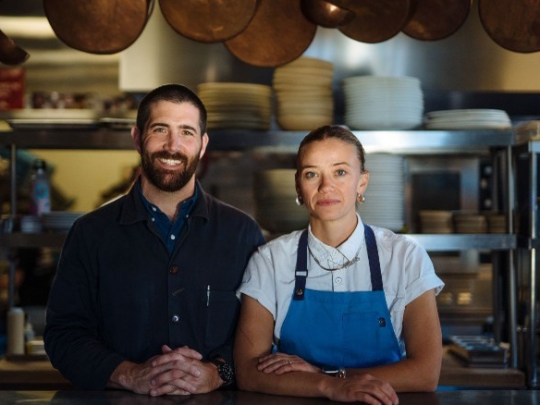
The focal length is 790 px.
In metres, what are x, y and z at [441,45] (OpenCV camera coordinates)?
(0.85, -0.77, 3.89)

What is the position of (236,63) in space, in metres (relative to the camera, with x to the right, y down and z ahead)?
(-0.17, -0.68, 3.87)

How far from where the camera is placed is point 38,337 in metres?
4.52

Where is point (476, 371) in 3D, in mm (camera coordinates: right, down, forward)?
(859, 702, 3282)

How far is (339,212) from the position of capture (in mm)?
2092

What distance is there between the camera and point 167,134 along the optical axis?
7.05 feet

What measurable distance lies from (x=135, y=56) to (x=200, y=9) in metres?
1.81

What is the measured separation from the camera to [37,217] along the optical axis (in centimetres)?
339

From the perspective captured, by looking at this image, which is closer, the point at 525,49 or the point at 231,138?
the point at 525,49

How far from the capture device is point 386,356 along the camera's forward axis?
209 centimetres

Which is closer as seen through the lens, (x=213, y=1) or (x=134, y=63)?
(x=213, y=1)

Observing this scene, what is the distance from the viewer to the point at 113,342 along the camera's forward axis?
221 centimetres

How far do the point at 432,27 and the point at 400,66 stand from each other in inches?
63.0

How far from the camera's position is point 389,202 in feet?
10.8

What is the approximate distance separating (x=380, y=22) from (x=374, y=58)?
177 centimetres

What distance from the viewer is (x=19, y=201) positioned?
17.5 feet

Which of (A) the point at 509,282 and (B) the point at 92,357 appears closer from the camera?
(B) the point at 92,357

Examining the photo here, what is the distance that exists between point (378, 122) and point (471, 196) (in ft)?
5.02

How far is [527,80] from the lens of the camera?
3.83 meters

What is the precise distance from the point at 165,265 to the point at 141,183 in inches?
10.4

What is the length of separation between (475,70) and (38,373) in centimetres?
246
